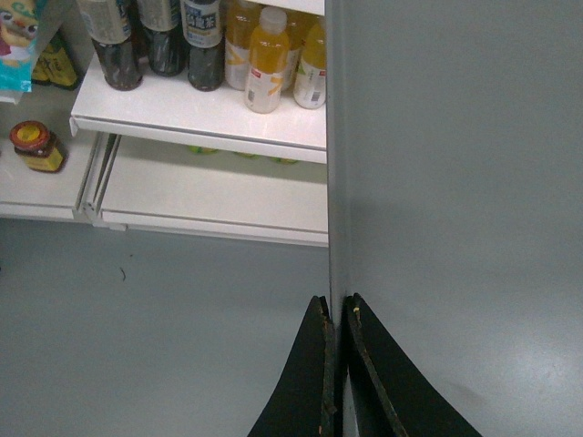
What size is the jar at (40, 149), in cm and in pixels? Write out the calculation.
Physical span ≈ 12.4 cm
Endpoints: (18, 124), (59, 170)
Span in pixels = √((59 − 18)² + (170 − 124)²) = 62 px
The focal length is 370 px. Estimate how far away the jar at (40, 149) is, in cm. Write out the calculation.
Depth = focal length × physical span ÷ span in pixels = 370 × 12.4 ÷ 62 = 74.0 cm
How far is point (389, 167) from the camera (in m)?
0.121
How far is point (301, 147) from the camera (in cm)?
70.9
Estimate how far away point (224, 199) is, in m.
0.907
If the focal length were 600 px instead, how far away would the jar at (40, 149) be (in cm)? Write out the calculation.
Depth = focal length × physical span ÷ span in pixels = 600 × 12.4 ÷ 62 = 120.0 cm
